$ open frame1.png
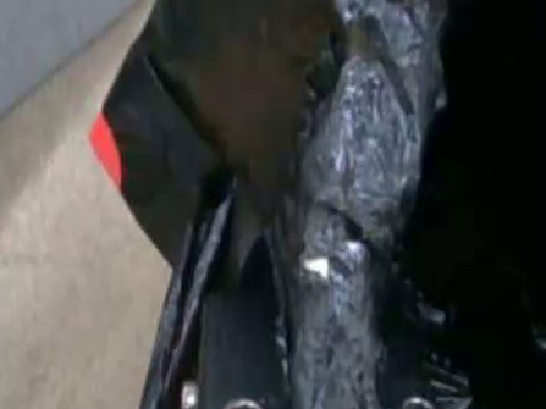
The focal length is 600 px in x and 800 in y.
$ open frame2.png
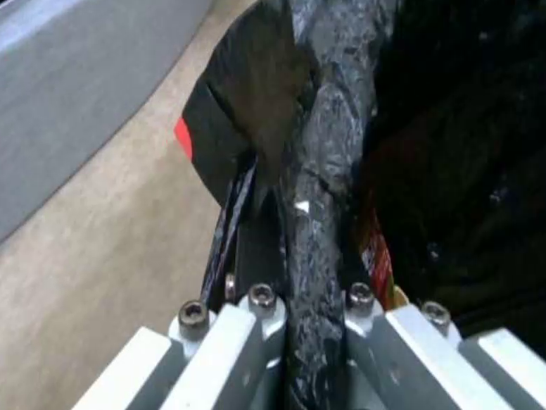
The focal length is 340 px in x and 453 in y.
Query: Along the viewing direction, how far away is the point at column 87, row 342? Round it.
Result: About 39 centimetres.
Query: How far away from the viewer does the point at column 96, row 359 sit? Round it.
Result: About 38 centimetres.
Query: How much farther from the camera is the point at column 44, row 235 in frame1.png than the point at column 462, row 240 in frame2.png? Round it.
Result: 28 centimetres.
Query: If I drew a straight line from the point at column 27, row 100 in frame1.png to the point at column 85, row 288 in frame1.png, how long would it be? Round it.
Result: About 17 centimetres.
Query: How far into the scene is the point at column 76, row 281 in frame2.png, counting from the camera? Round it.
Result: About 42 centimetres.
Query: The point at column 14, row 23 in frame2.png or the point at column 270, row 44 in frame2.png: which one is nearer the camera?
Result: The point at column 270, row 44 in frame2.png.
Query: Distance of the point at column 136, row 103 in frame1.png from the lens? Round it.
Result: About 17 centimetres.
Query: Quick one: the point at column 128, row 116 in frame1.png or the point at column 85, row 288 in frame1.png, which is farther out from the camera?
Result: The point at column 85, row 288 in frame1.png.
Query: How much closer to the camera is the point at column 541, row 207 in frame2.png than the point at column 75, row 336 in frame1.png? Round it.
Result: 26 centimetres.
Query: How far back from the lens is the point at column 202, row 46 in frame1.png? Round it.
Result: About 14 centimetres.
